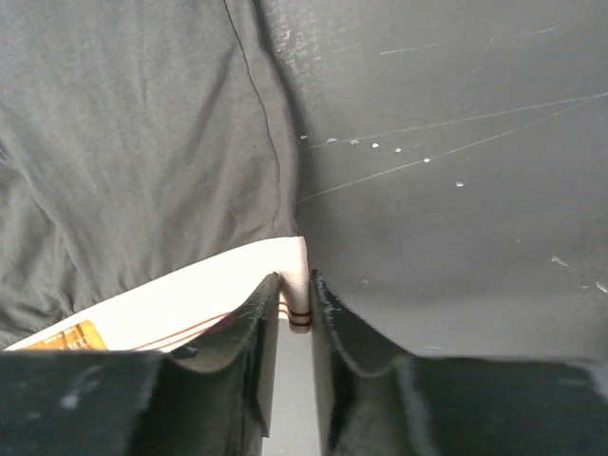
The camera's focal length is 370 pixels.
### Can you tell me whether point (405, 363) or point (598, 138) is closer to the camera?
Point (405, 363), by the look of it.

### How far away does point (118, 199) sit from the point where this was shot? Report lengths in mm.
Its depth is about 172 mm.

### What's the distance from my viewpoint to point (422, 31)? Report lengths in mm.
Maybe 127 mm.

